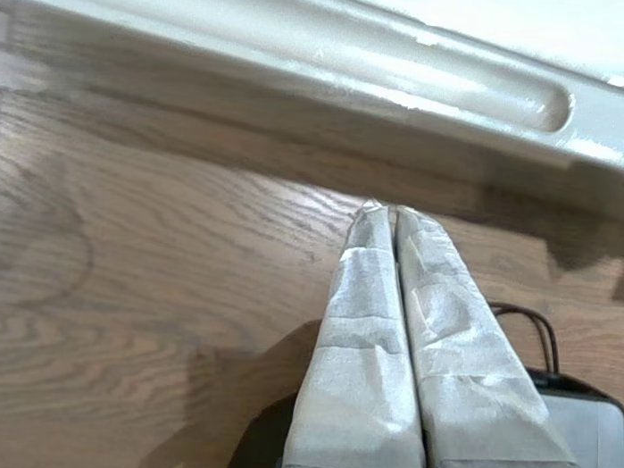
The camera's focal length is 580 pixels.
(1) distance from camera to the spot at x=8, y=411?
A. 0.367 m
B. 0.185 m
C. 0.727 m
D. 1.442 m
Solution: C
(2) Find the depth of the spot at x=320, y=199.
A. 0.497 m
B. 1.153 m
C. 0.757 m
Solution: C
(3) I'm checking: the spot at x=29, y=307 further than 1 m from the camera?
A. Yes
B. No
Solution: B
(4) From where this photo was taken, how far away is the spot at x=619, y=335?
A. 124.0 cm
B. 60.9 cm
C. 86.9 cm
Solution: C
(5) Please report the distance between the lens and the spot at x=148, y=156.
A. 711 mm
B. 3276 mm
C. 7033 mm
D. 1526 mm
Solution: A
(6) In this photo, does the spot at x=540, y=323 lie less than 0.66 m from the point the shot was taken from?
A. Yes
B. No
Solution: B
